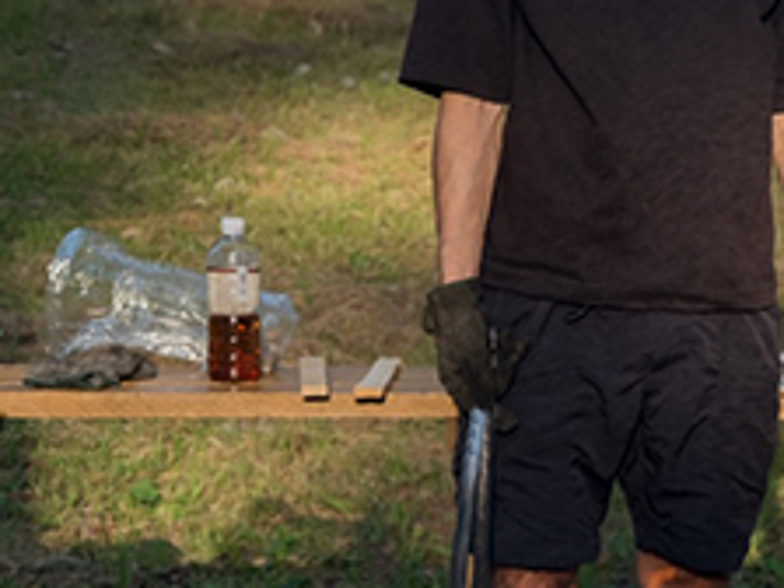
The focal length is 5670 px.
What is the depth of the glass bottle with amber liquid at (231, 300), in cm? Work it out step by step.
Endpoints: (234, 216), (234, 384)
True size ~ 32.2 cm
Size in pixels = 384 - 216 = 168 px
Depth = focal length * true size / size in pixels = 5670 * 32.2 / 168 = 1086.8 cm
